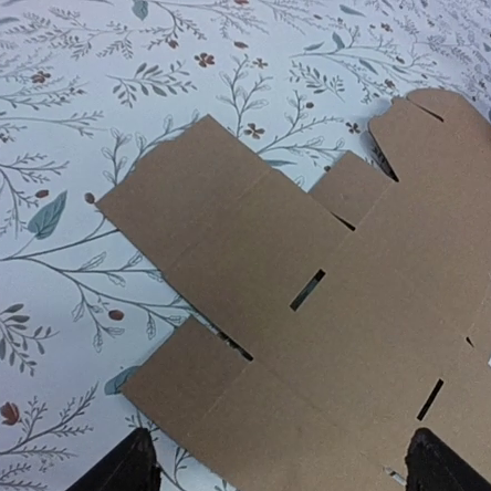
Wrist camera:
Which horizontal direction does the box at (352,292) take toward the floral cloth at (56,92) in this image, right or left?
left

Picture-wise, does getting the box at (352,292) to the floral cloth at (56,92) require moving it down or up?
up

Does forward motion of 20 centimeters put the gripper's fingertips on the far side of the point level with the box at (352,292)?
Yes.

